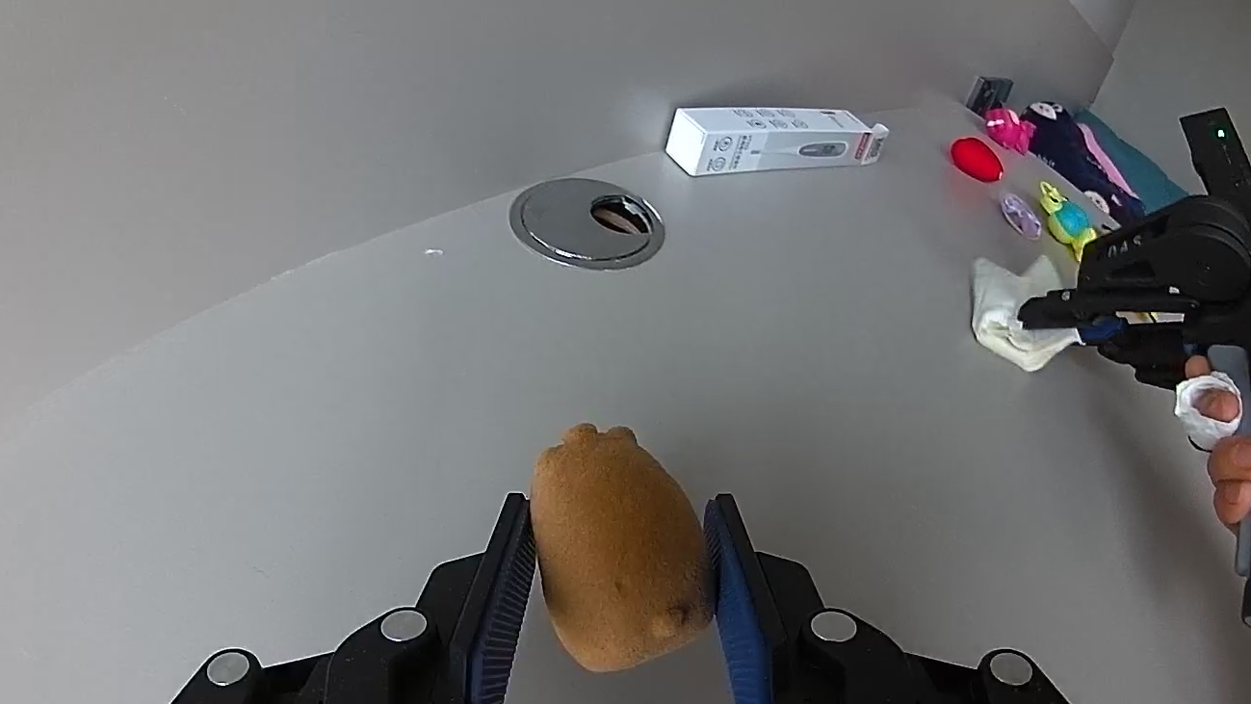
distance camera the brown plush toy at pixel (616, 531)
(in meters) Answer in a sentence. From the viewpoint of this photo, the brown plush toy at pixel (616, 531) is 0.102 meters away.
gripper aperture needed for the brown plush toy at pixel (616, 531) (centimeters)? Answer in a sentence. The real-world width of the brown plush toy at pixel (616, 531) is close to 3.1 centimeters.
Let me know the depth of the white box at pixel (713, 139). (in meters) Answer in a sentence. In this image, the depth of the white box at pixel (713, 139) is roughly 0.280 meters.
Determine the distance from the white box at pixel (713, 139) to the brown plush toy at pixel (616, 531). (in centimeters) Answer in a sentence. Between the white box at pixel (713, 139) and the brown plush toy at pixel (616, 531), the distance is 23.6 centimeters.
